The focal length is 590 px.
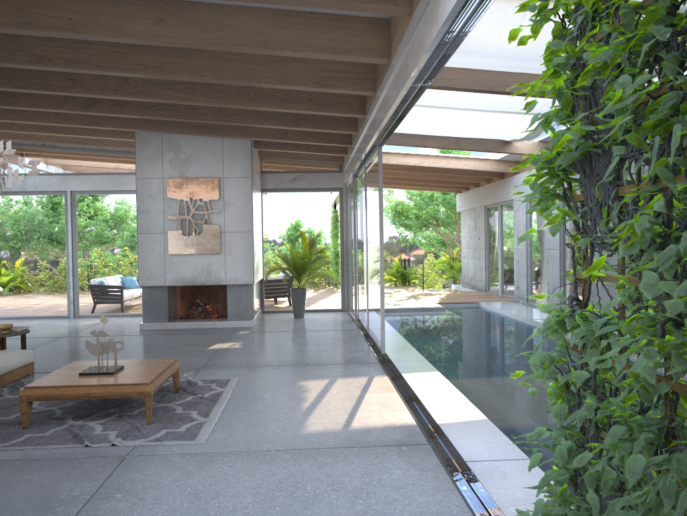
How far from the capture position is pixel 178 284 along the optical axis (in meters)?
10.6

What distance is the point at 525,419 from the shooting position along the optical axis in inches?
199

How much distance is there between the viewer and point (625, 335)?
1.49 m

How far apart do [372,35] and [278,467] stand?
12.5 feet

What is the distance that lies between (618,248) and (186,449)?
11.8 feet

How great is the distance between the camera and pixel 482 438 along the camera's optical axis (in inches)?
174

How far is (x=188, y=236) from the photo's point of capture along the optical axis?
417 inches

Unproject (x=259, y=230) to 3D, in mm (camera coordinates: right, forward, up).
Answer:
(-1703, 12031, 563)

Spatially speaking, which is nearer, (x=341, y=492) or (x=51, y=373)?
(x=341, y=492)

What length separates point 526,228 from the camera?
13.8 m

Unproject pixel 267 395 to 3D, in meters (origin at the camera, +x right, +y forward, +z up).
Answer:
(-0.74, 5.79, -1.34)

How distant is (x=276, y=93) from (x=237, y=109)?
1332 millimetres

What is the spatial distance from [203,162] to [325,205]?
3.16 m

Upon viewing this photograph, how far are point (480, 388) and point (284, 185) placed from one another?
7691 millimetres

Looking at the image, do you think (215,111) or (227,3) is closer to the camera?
(227,3)

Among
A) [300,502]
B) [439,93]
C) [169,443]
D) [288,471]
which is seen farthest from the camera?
[439,93]

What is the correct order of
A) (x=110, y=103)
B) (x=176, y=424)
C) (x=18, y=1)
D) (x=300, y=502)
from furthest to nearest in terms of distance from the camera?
(x=110, y=103) → (x=18, y=1) → (x=176, y=424) → (x=300, y=502)

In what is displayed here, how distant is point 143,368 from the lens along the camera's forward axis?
5.45 metres

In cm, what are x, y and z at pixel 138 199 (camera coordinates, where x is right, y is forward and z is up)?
(-364, 1055, 103)

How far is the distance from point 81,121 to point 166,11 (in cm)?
531

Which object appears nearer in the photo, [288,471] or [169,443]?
[288,471]

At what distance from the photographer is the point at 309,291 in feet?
42.4

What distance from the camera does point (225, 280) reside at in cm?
1068
